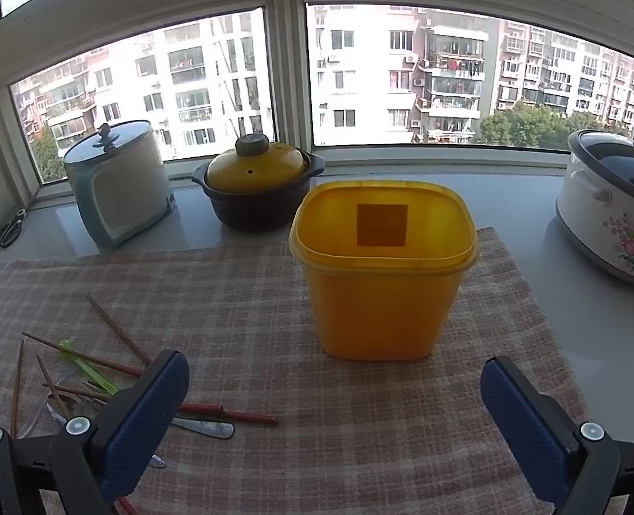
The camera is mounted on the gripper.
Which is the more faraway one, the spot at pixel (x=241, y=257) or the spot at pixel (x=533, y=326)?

Of the spot at pixel (x=241, y=257) and the spot at pixel (x=533, y=326), the camera is farther from the spot at pixel (x=241, y=257).

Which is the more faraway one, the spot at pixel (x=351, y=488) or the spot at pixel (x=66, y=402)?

Of the spot at pixel (x=351, y=488) and the spot at pixel (x=66, y=402), the camera is farther from the spot at pixel (x=66, y=402).

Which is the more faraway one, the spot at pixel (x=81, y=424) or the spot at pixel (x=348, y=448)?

Of the spot at pixel (x=81, y=424) and the spot at pixel (x=348, y=448), the camera is farther from the spot at pixel (x=348, y=448).

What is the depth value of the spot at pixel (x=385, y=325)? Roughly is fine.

Relative to the camera, the spot at pixel (x=385, y=325) sits at a depth of 28 cm.

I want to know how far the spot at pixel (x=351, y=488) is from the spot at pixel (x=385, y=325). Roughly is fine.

A string stretched from the spot at pixel (x=351, y=488) to the spot at pixel (x=385, y=325) would measure 14 cm.

